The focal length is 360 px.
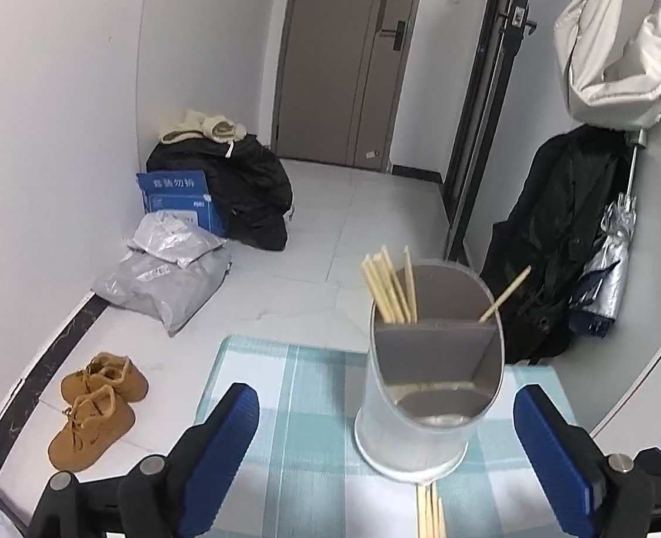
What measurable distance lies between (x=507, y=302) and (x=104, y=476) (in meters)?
0.926

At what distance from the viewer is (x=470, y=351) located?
290mm

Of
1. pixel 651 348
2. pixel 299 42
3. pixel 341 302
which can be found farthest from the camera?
pixel 299 42

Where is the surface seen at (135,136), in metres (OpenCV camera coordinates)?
(-0.716, -0.478, 1.114)

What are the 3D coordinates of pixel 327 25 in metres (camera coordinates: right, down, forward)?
(-0.081, -1.634, 2.048)

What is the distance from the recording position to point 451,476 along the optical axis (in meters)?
0.302

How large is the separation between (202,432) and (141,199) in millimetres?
1365

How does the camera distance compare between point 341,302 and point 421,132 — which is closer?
point 341,302

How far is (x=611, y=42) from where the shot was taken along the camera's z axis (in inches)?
13.30

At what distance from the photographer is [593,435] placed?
0.438 meters

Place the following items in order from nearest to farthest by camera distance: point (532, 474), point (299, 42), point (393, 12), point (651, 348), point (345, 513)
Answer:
1. point (345, 513)
2. point (532, 474)
3. point (651, 348)
4. point (393, 12)
5. point (299, 42)

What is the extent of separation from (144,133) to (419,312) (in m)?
1.291

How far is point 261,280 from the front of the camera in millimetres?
1291

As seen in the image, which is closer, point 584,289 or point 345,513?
point 345,513

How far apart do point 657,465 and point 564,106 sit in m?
0.876

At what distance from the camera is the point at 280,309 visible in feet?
3.835

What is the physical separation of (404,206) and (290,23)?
1.518 m

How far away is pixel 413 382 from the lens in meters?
0.298

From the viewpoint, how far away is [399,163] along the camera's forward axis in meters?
2.495

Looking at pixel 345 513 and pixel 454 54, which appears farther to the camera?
pixel 454 54

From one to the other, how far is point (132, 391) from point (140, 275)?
0.407 meters

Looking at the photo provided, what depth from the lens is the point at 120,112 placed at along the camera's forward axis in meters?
0.990

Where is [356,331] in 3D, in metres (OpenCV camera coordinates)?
(0.078, 0.191, 1.110)
